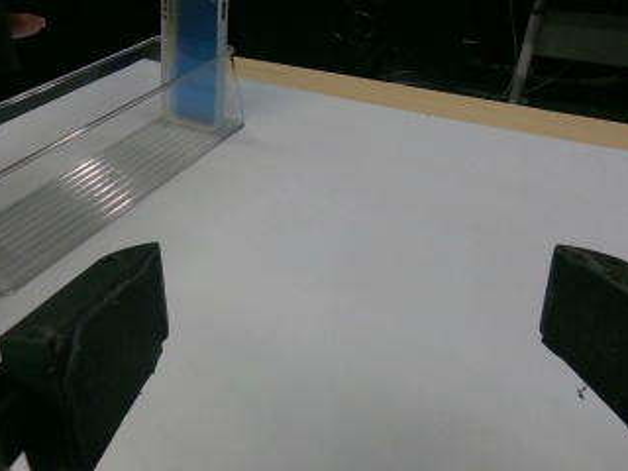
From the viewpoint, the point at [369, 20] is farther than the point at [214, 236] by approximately 153cm.
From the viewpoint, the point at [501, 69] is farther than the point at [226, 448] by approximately 154cm.
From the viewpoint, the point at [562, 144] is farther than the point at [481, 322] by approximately 12cm.
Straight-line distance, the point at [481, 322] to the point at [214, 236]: 18cm.
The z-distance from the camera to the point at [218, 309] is 25cm.
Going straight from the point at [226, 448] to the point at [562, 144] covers 34cm.
